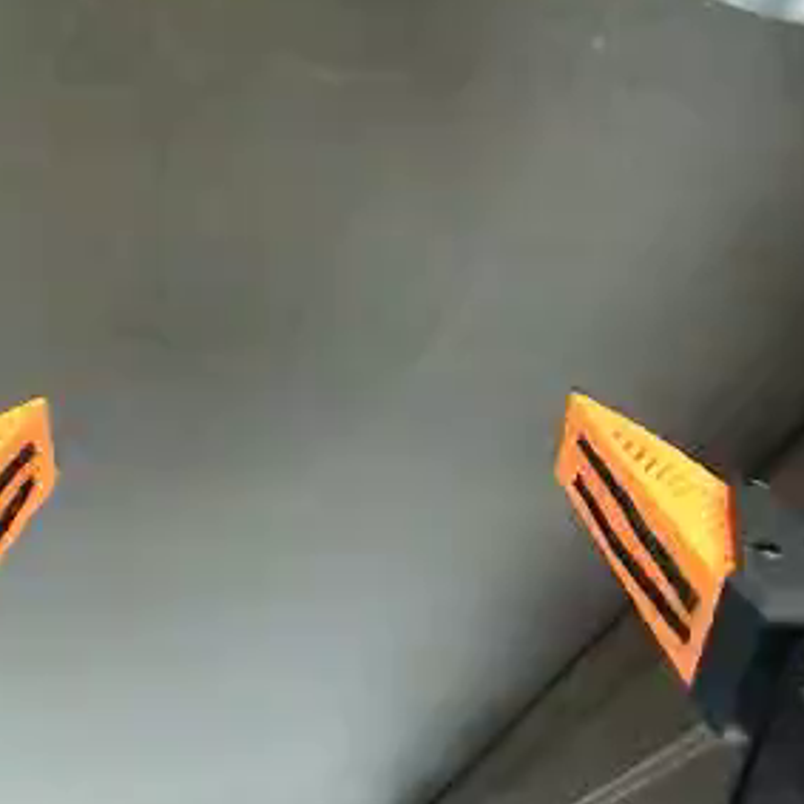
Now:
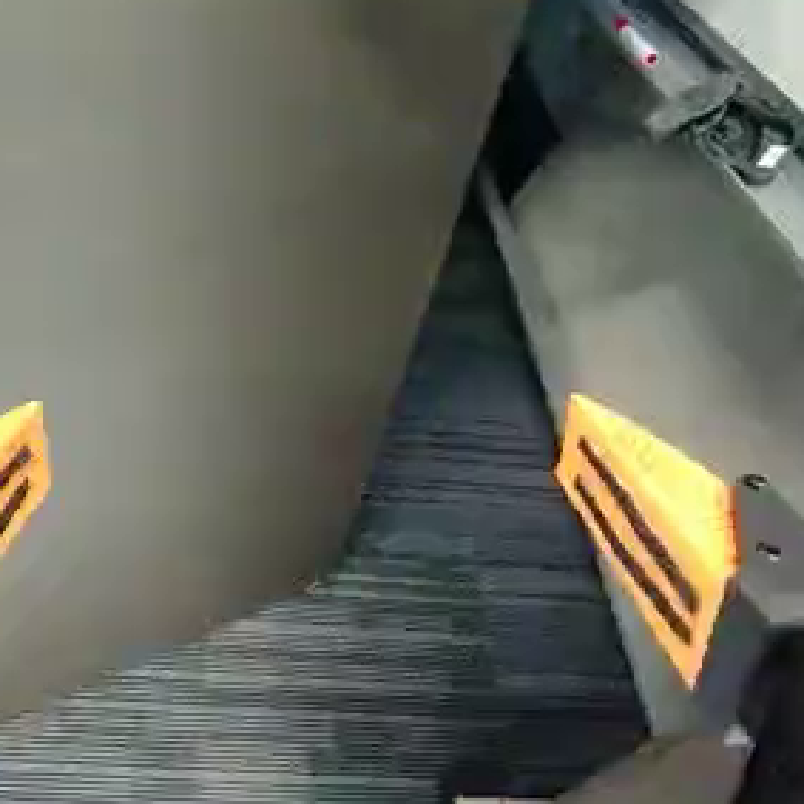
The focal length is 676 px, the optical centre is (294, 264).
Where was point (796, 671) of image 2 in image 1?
on the gripper
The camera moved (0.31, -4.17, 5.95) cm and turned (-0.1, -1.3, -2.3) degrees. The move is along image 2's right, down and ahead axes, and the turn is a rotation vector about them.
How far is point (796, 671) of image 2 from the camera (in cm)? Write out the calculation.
Match in image 1: it moves with the camera, so can't triangulate
Depth by eye ≈ 10.3 cm
